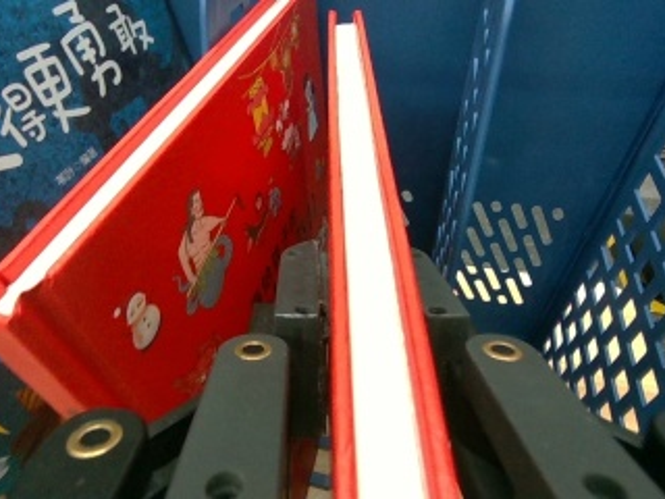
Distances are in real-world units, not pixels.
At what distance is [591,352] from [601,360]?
1.7cm

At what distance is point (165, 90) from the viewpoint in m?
0.21

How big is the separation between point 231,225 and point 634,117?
0.19 m

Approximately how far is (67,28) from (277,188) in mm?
99

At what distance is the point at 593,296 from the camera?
23.8 centimetres

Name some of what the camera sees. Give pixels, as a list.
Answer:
- thin red book (375,258)

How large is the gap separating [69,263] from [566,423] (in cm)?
7.6

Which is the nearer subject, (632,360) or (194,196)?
(194,196)

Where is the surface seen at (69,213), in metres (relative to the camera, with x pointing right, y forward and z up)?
(-0.047, 0.077, 0.006)

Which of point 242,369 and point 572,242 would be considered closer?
point 242,369

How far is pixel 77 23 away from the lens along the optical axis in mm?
165

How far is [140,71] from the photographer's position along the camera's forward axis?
0.644 feet

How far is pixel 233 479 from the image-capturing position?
4.7cm

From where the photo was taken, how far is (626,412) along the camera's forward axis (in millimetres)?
190

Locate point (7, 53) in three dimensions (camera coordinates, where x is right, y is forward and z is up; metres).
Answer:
(-0.107, 0.141, 0.064)

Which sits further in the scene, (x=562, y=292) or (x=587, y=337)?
(x=562, y=292)

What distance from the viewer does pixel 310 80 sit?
19.2cm

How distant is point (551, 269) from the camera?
279 millimetres
